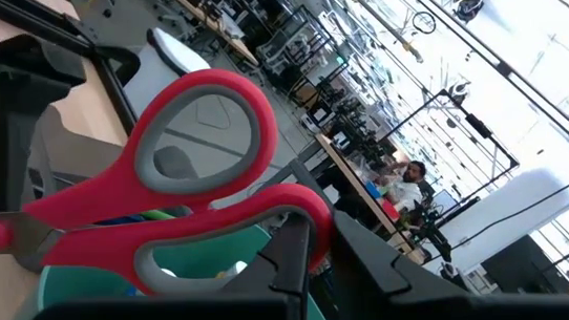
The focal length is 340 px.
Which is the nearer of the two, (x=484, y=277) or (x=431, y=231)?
(x=484, y=277)

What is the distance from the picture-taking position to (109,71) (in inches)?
23.63

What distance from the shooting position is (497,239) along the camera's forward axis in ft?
12.131

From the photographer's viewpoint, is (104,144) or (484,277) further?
(484,277)

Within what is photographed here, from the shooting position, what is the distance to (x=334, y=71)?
16.217ft

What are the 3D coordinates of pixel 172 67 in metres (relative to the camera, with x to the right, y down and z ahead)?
(-0.622, -0.513, 1.888)

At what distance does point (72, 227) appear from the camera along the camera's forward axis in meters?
0.115

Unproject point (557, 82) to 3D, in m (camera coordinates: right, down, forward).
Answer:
(2.877, -0.817, 3.548)

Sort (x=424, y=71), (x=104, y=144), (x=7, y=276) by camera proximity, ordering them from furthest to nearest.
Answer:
1. (x=424, y=71)
2. (x=104, y=144)
3. (x=7, y=276)

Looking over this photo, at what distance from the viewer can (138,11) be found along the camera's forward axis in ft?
12.735

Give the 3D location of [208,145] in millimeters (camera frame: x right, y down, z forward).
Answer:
(-684, -130, 3046)

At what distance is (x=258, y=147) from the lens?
0.104 meters

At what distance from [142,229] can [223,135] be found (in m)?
3.400

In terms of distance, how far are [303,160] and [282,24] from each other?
9.774 feet

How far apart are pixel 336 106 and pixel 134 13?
278.8 centimetres

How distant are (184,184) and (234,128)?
12.533 feet

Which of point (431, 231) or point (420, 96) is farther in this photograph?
point (420, 96)

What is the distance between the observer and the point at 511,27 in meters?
3.603

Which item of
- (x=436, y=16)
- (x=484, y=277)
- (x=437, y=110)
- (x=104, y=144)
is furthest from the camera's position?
(x=436, y=16)

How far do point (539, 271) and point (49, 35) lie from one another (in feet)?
9.069

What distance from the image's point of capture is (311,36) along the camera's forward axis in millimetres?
5023

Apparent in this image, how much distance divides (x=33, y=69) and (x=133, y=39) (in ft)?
11.431

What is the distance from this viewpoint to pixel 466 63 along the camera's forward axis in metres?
4.012
